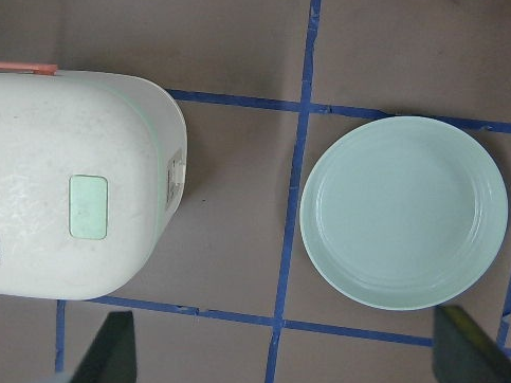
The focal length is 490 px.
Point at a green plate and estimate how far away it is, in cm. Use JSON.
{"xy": [403, 219], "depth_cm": 49.9}
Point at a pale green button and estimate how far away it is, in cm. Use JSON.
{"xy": [88, 190], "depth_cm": 33.5}
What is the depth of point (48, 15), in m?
0.498
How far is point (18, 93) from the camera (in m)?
0.334
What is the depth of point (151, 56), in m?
0.497
